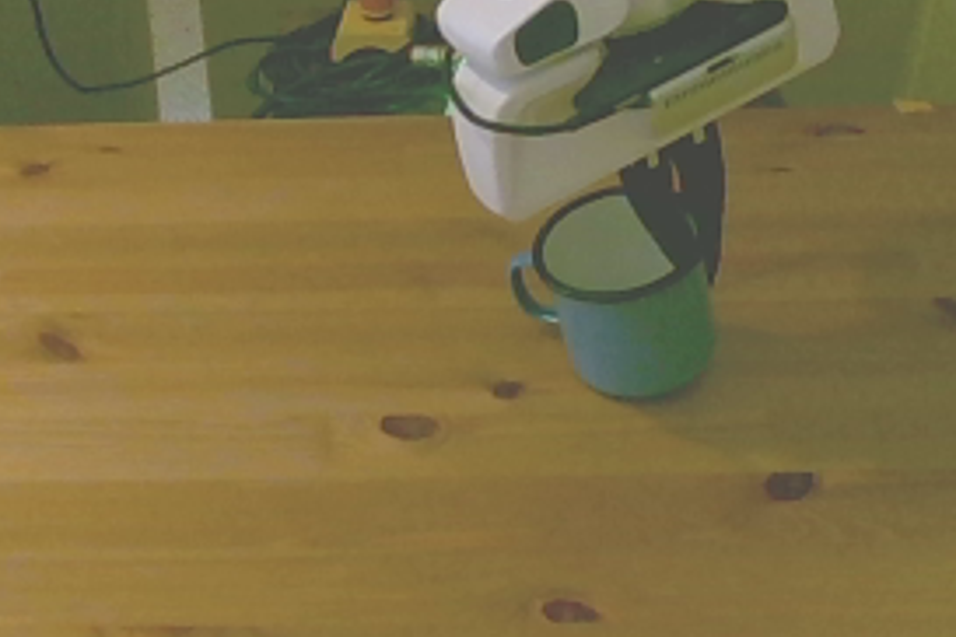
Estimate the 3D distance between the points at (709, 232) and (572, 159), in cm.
10.5
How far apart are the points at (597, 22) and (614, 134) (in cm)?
7.1
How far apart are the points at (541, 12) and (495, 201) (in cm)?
9.6
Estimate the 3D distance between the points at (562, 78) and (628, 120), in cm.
5.1
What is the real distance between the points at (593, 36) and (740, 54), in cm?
9.7
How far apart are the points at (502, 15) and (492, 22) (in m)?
0.006
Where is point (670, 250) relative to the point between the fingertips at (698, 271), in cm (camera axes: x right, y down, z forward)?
-1.9, -1.2, -1.8
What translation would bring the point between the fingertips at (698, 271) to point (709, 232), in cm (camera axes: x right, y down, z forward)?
0.0, -2.1, -2.3
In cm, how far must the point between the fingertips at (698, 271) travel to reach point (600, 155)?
11.6
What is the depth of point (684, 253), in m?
0.711
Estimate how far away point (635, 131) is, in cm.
66.0
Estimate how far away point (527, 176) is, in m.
0.648
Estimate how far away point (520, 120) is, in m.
0.633
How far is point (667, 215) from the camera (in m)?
0.696
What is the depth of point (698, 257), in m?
0.715
